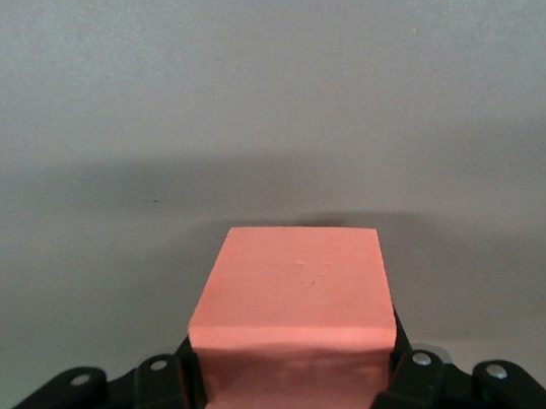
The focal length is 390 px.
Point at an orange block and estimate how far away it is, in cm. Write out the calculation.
Position in the image: (294, 331)
Edges: (190, 322), (395, 322)
Size in pixels = 395 - 190 = 205 px
Physical size ≈ 6.2 cm
Depth = focal length · physical size / size in pixels = 390 · 6.2 / 205 = 11.8 cm
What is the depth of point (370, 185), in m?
0.204
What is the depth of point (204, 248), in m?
0.218
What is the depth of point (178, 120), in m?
0.202
